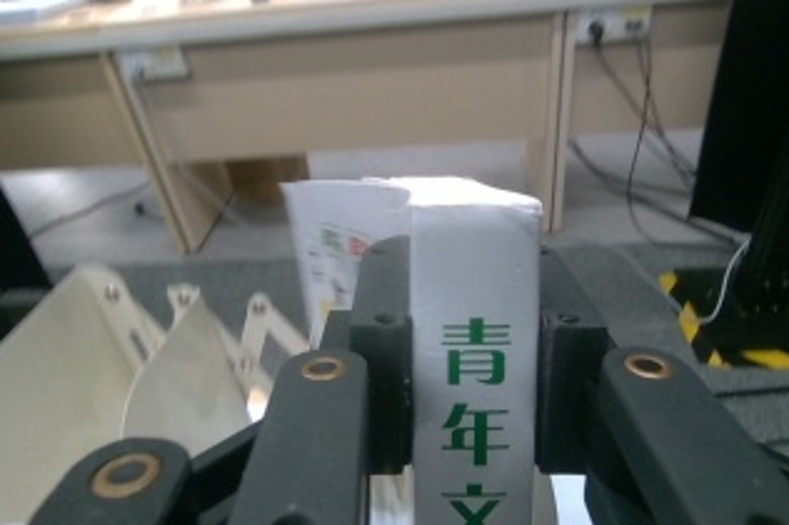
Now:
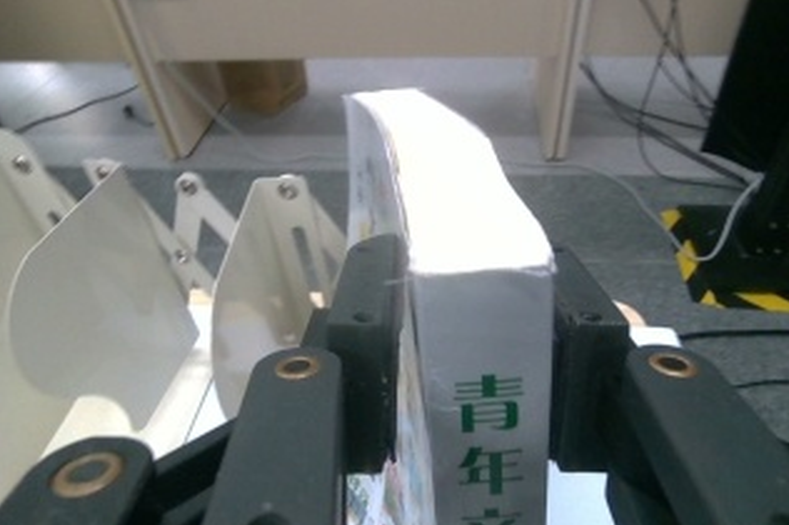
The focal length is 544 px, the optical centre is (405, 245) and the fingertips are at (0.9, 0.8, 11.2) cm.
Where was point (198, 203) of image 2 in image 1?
[266, 321]
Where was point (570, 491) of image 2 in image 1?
out of view
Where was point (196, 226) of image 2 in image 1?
[261, 339]
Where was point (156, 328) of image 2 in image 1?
[217, 430]
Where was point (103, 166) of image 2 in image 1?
[184, 294]
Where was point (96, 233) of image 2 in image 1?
[183, 353]
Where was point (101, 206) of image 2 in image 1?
[183, 328]
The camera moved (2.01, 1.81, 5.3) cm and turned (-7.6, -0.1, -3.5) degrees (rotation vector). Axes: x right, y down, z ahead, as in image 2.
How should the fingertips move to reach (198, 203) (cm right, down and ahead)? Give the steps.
In image 1: (266, 321)
Lens distortion: small
With the camera's turn undone = (266, 321) rotated by (7.6, 0.1, 3.5) degrees = (266, 240)
Parallax in x = 266 − 198 = 68 px
Pixels from centre = 266 − 405 = -139 px
Depth = (focal length × move right − pixels from centre × move ahead) / parallax = (544 × 2.01 − (-139) × 5.3) / 68 = (1093.44 − (-736.7)) / 68 = 1830.14 / 68 = 26.9 cm
Right of the camera = (x − centre x) × depth / focal length = (198 − 405) × 26.9 / 544 = -10.2 cm
Down from the camera = (y − centre y) × depth / focal length = (203 − 245) × 26.9 / 544 = -2.1 cm
From the fingertips = (right, down, depth) − fingertips = (-10.2, -2.1, 26.9) − (0.9, 0.8, 11.2) = (-11.1, -2.9, 15.7) cm
Is that point where the fingertips would close? no
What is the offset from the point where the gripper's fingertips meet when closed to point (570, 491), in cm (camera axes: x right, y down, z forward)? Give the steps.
In image 1: out of view, so can't triangulate
Estimated depth ≈ 29.3 cm
Right of the camera ≈ 8.9 cm
Down from the camera ≈ 13.4 cm
From the fingertips = (right, down, depth) − fingertips = (8.9, 13.4, 29.3) − (0.9, 0.8, 11.2) = (8.0, 12.6, 18.1) cm
Is that point where the fingertips would close? no
